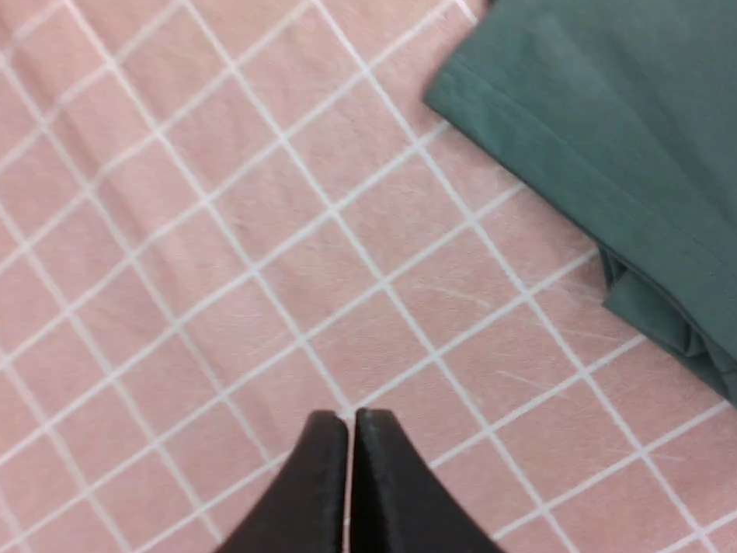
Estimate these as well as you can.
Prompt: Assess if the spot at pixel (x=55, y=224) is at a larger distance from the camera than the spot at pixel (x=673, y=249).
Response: yep

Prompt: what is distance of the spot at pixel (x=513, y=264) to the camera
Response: 0.298 m

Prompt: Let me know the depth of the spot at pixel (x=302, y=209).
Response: 0.313 m

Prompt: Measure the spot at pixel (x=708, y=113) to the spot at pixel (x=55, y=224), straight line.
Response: 0.293 m

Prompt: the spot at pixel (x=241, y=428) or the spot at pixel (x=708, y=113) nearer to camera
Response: the spot at pixel (x=708, y=113)

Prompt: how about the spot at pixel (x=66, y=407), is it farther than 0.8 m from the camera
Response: nope

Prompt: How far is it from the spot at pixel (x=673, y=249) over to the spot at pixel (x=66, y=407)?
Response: 0.287 m

